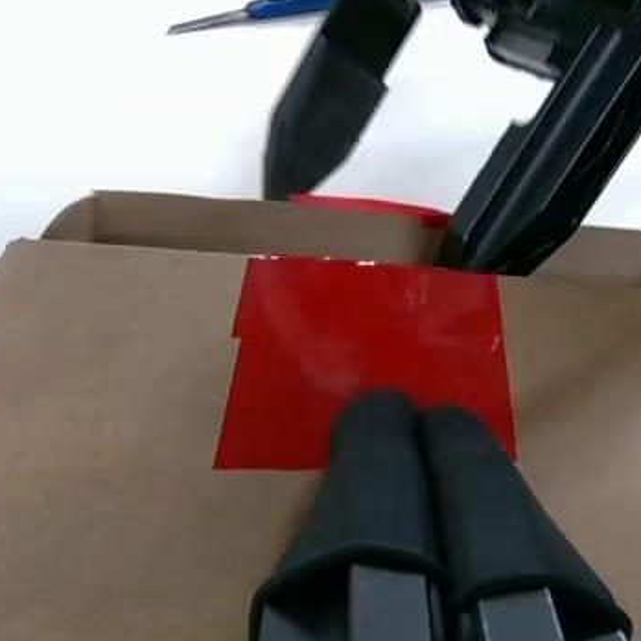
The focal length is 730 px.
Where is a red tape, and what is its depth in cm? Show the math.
Position in the image: (369, 361)
Endpoints: (234, 362), (507, 362)
Apparent size = 507 - 234 = 273 px
Actual size ~ 4.6 cm
Distance = focal length * actual size / apparent size = 730 * 4.6 / 273 = 12.3 cm
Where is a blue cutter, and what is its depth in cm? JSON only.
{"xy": [295, 2], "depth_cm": 34.6}
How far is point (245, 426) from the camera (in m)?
0.114
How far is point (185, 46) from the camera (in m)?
0.327
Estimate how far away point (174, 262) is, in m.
0.140
